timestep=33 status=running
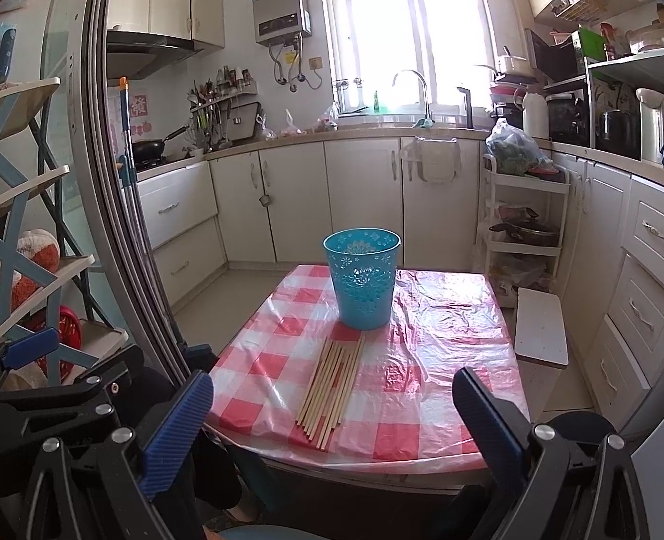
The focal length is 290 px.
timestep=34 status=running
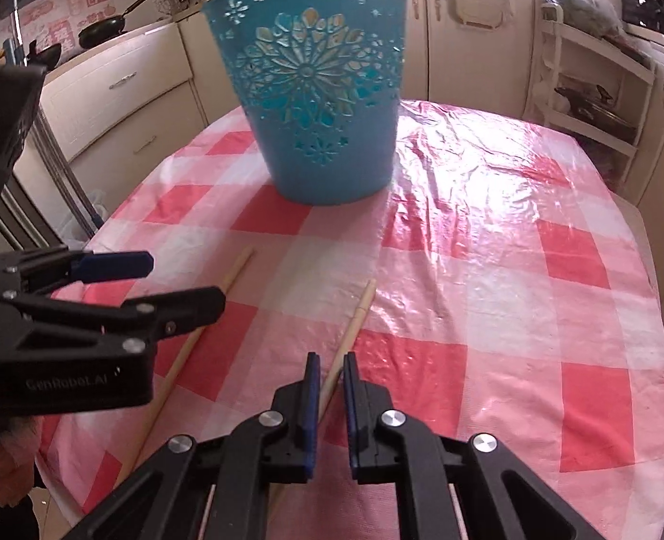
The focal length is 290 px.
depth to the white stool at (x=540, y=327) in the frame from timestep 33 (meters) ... 0.71
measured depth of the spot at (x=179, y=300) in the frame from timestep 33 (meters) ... 1.60
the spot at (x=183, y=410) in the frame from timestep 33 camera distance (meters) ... 0.08
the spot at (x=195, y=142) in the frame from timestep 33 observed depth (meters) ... 1.96
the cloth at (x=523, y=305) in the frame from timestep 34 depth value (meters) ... 0.14
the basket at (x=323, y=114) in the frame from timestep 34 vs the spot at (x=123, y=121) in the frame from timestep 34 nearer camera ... basket at (x=323, y=114) in the frame from timestep 34
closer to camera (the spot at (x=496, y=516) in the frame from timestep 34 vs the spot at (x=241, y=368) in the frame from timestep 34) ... spot at (x=496, y=516) in the frame from timestep 34
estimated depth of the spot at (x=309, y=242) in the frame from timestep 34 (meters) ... 0.19
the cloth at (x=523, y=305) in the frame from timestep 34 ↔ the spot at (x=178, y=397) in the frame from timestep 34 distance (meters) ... 0.20
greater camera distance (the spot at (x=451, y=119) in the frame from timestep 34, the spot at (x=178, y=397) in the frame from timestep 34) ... spot at (x=451, y=119) in the frame from timestep 34
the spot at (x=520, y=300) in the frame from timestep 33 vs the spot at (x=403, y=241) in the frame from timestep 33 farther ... spot at (x=403, y=241) in the frame from timestep 33
